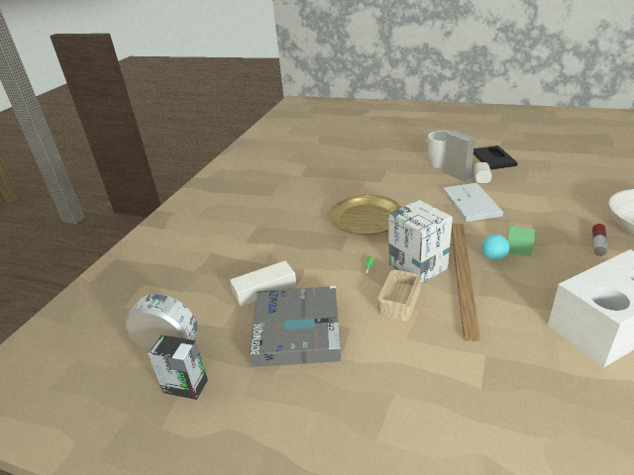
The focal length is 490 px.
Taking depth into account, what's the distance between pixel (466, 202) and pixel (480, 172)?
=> 9.6 cm
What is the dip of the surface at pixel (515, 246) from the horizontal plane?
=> 90°
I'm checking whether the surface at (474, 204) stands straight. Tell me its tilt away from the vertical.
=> 90°
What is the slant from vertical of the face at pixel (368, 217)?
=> 90°
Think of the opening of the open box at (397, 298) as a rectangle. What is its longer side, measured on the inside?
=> 6.0 cm
